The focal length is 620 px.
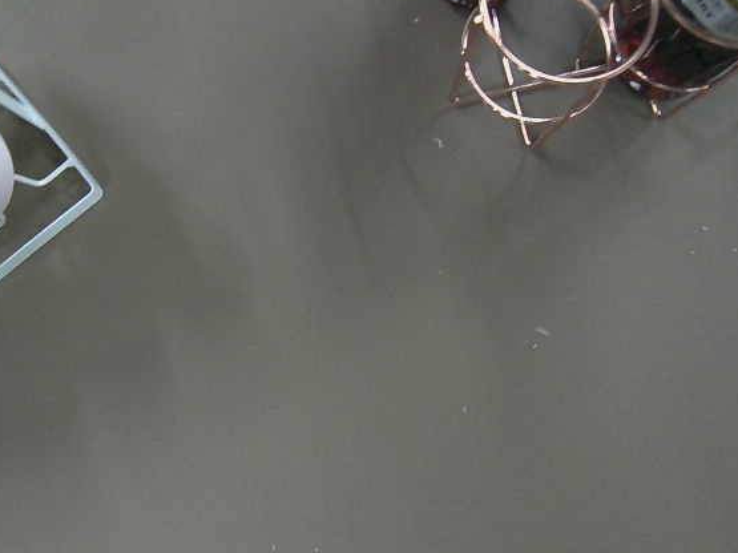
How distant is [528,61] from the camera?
41.8 cm

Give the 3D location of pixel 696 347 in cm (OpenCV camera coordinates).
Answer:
(21.1, 4.6, 40.4)

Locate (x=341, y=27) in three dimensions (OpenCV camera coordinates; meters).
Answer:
(-0.019, -0.169, 0.419)

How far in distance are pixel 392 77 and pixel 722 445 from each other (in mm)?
321

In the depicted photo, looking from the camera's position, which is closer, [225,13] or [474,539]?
[474,539]

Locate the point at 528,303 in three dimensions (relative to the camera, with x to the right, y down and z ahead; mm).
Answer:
(104, 18, 405)

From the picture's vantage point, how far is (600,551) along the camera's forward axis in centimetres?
39.3

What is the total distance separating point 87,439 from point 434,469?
225 millimetres

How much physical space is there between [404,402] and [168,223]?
0.20 m

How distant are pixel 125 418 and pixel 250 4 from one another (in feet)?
0.94

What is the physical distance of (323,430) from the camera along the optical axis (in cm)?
39.7

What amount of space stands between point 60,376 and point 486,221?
29.6cm

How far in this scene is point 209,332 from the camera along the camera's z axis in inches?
15.81

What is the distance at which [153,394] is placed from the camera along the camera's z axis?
1.307 feet

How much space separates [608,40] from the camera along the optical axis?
0.39 meters

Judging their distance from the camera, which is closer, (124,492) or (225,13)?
(124,492)

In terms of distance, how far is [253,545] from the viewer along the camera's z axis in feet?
1.28

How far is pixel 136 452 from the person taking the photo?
395mm

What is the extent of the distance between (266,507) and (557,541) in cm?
18.6

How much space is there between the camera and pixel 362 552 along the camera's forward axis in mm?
392
